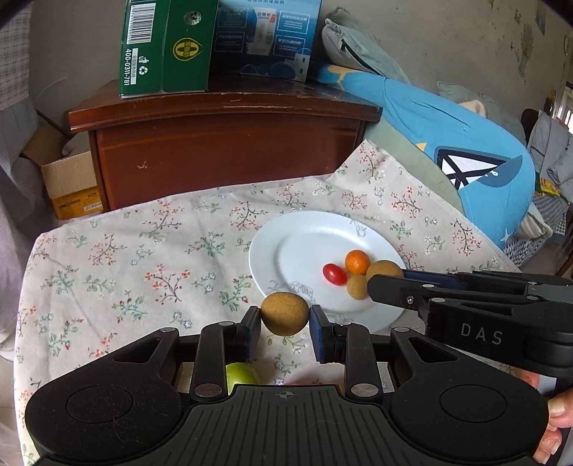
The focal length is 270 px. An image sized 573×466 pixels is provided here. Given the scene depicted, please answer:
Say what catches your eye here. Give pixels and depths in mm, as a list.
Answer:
- floral cloth [125,272]: 276 mm
- wooden cabinet [221,143]: 359 mm
- green box [163,46]: 222 mm
- blue cushion [465,143]: 298 mm
- brown kiwi [284,313]: 144 mm
- green fruit [241,373]: 194 mm

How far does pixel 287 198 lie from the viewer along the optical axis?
17.26 inches

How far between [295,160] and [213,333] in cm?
39.6

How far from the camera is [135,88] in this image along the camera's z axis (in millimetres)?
244

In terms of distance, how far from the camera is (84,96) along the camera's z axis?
18.51 inches

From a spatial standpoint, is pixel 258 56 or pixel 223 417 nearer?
pixel 223 417

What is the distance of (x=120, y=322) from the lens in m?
0.228

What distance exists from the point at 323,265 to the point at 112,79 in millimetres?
701

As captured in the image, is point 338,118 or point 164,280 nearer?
point 164,280

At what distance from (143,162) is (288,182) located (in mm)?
247

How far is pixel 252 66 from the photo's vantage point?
1.611 feet

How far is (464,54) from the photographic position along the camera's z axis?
2.579ft

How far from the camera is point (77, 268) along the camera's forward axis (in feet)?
0.852

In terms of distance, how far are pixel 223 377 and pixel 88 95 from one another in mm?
788

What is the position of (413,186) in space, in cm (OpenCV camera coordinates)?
(20.1, -9.8, 38.4)

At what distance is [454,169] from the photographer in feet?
1.065

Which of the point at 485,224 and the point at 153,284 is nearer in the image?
the point at 153,284

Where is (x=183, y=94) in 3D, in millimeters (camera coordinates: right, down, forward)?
(-129, -190, 273)
